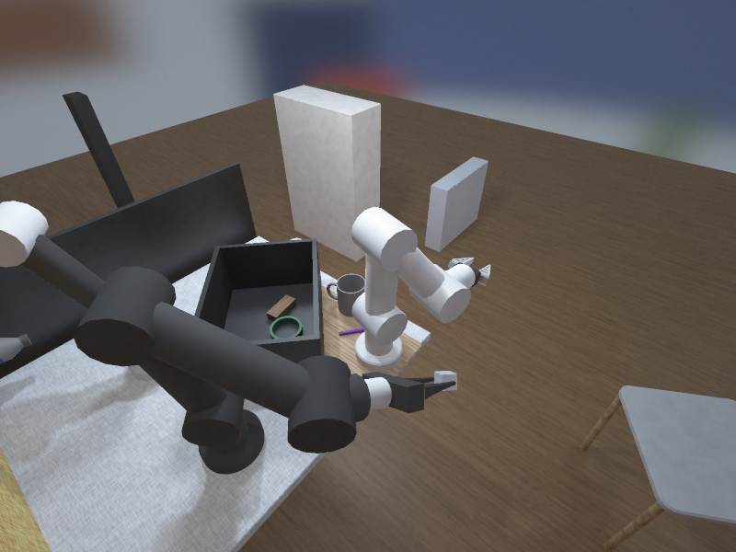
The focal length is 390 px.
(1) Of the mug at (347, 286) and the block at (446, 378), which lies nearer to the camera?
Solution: the block
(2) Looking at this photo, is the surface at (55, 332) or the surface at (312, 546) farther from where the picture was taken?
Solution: the surface at (312, 546)
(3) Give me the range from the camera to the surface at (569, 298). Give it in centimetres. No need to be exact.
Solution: ~247 cm
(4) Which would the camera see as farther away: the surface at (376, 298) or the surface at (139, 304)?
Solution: the surface at (376, 298)
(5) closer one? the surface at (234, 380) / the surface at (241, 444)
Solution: the surface at (234, 380)
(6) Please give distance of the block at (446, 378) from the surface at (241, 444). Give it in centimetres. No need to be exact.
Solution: ~46 cm
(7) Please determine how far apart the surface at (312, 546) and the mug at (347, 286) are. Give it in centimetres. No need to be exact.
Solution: ~104 cm
